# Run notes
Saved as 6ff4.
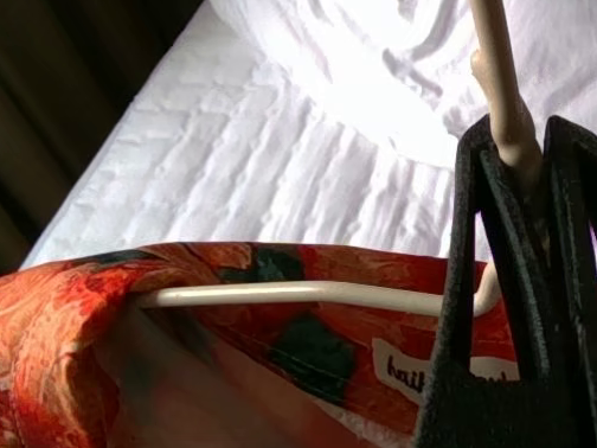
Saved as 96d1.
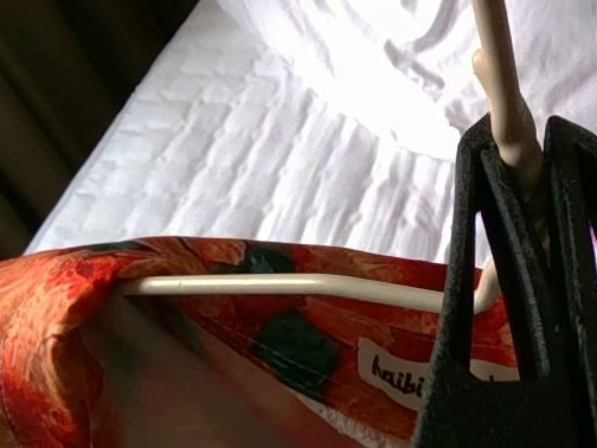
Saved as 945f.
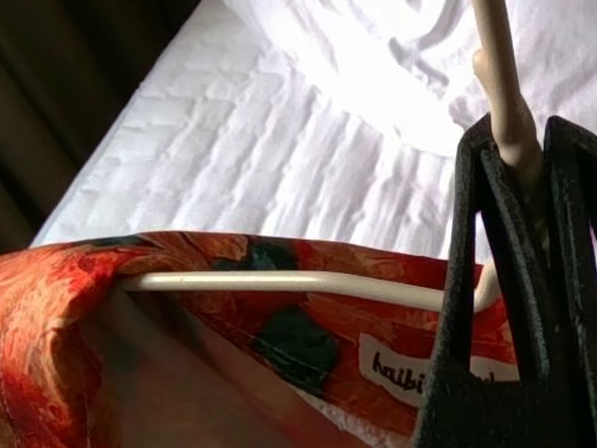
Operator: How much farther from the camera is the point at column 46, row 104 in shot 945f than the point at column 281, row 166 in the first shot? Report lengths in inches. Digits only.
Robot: 30.9
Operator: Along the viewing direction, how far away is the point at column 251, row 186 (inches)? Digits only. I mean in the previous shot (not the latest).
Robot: 43.6
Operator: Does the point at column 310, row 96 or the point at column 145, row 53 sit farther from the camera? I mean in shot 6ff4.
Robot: point at column 145, row 53
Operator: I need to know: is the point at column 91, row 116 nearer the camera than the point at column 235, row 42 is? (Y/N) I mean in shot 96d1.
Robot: N
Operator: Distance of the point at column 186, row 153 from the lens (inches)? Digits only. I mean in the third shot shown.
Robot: 46.5
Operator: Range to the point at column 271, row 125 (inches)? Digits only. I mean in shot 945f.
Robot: 46.2
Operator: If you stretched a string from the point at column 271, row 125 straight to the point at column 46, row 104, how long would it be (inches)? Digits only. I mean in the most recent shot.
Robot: 36.0
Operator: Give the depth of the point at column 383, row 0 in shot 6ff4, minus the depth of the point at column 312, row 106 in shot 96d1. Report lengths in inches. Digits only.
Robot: -8.1
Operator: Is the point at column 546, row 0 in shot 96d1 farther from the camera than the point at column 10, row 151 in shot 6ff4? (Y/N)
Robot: N
